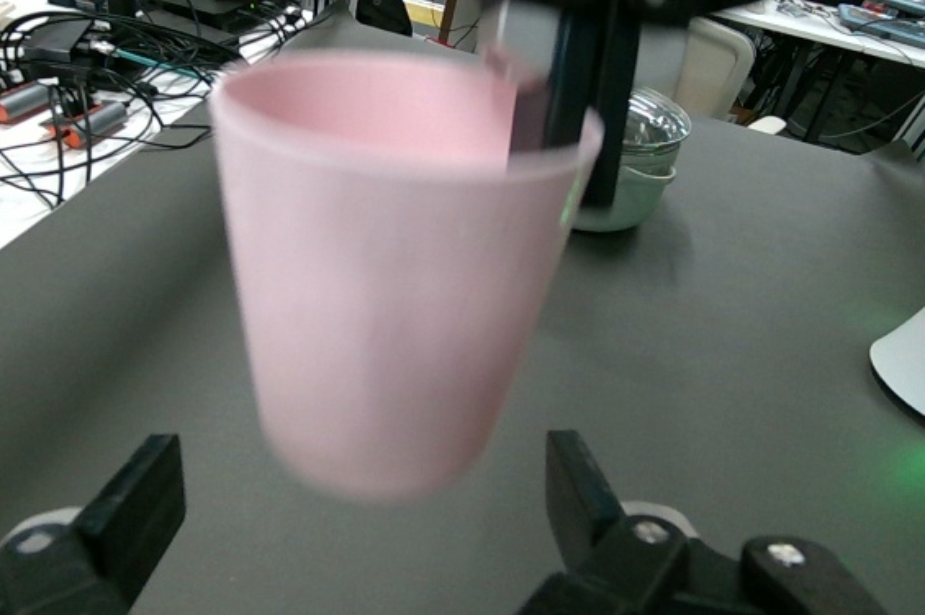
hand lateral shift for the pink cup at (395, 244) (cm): right 0.8
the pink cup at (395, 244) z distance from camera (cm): 15.8
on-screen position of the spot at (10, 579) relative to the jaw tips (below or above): below
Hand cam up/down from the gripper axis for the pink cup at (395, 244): up
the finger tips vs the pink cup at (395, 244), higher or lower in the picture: lower
